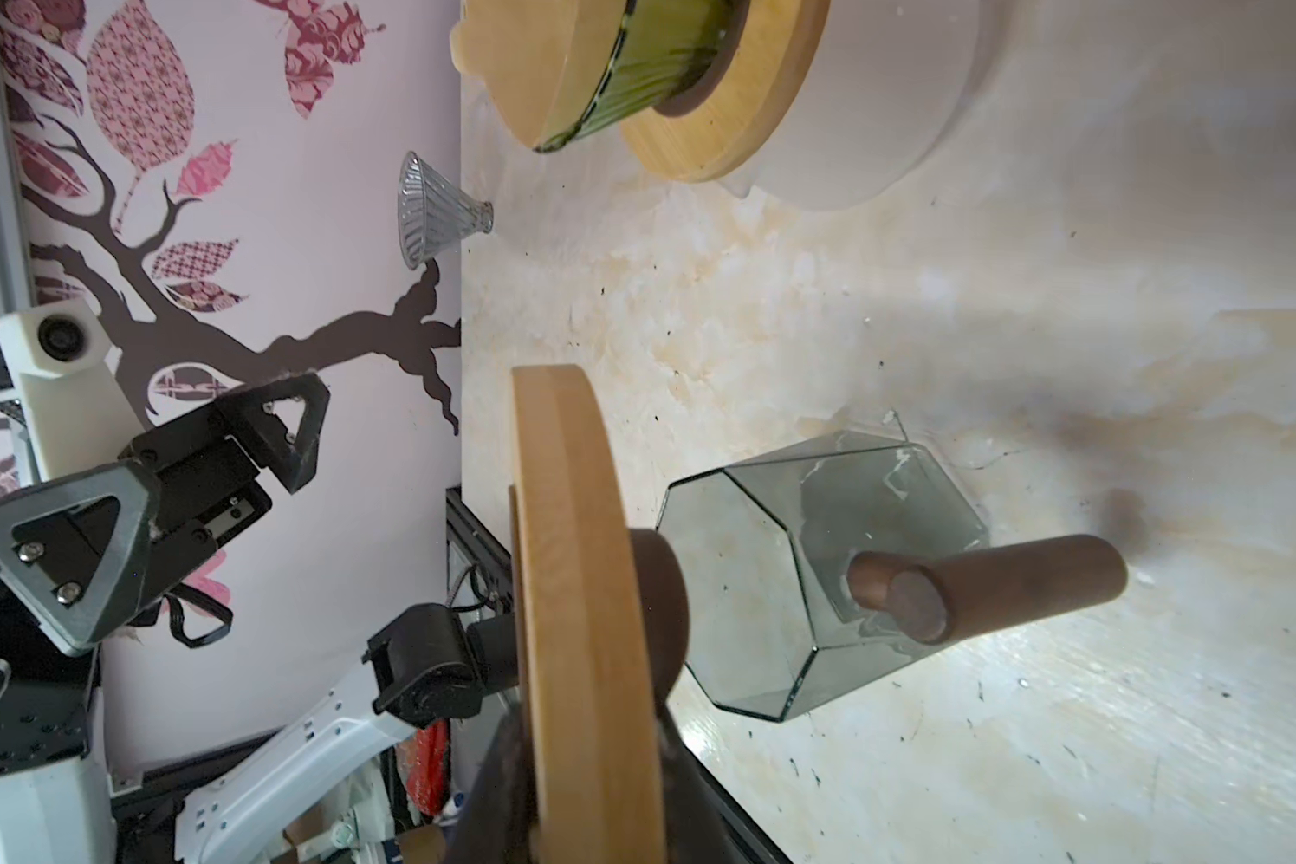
Depth-wise, of the wooden disc at (x=588, y=700) and the wooden handle at (x=981, y=592), the nearer is the wooden disc.
The longest side of the wooden handle at (x=981, y=592) is approximately 3.0 inches.
The distance separating the wooden handle at (x=981, y=592) and the wooden disc at (x=588, y=700) is roughly 5.3 inches.
